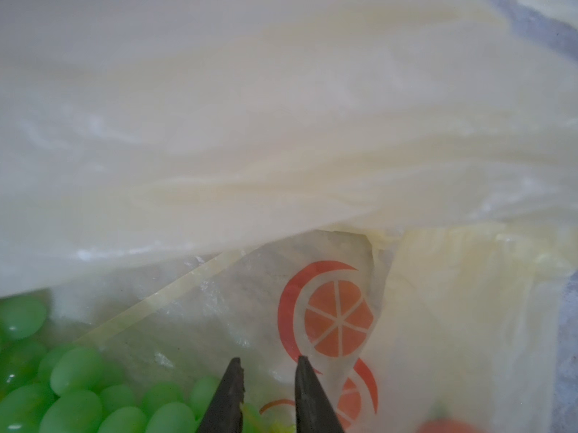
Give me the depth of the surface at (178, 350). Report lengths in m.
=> 0.129
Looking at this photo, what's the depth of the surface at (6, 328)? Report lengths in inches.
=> 3.6
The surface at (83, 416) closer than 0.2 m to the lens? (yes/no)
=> Yes.
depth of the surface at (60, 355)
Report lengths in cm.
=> 9.9
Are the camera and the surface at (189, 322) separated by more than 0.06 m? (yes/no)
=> Yes.
